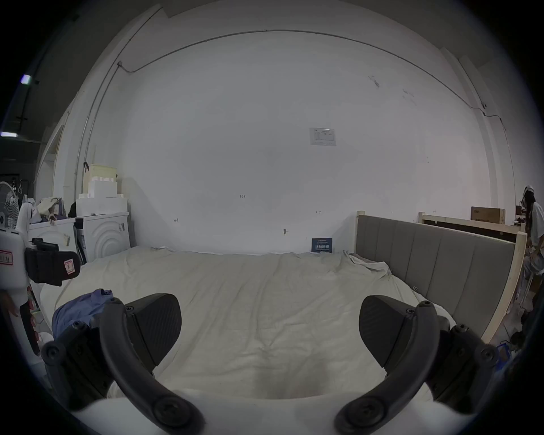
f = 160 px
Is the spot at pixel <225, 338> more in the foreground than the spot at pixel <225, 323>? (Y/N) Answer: Y
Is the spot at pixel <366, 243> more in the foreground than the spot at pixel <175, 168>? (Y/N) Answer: Y
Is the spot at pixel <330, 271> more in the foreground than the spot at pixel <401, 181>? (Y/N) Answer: Y
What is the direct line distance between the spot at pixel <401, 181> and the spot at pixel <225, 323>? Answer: 174.3 cm
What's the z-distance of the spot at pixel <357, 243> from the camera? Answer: 112.2 cm
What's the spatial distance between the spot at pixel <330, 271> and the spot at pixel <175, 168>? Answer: 149.0 cm
